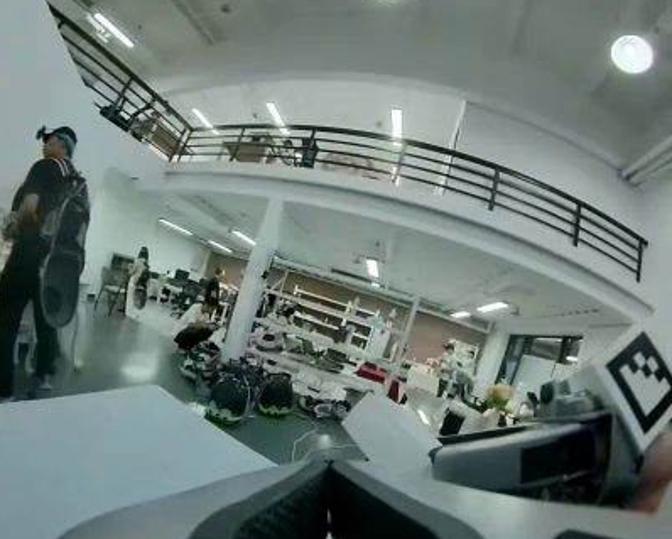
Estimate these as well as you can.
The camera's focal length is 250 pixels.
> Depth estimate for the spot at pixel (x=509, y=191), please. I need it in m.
3.15 metres.
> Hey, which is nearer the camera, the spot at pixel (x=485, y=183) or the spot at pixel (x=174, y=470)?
The spot at pixel (x=174, y=470).
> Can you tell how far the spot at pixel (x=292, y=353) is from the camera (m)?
3.35 metres.
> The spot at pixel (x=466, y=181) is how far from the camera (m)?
3.27 metres.
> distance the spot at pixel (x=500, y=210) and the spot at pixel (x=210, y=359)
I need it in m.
4.17 metres.
